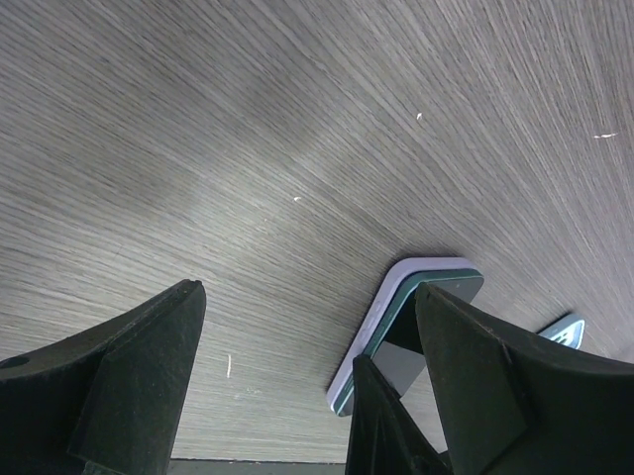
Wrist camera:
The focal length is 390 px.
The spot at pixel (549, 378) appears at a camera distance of 6.5 cm.
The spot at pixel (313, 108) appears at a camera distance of 16.8 cm.
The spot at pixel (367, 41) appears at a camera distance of 15.9 cm.
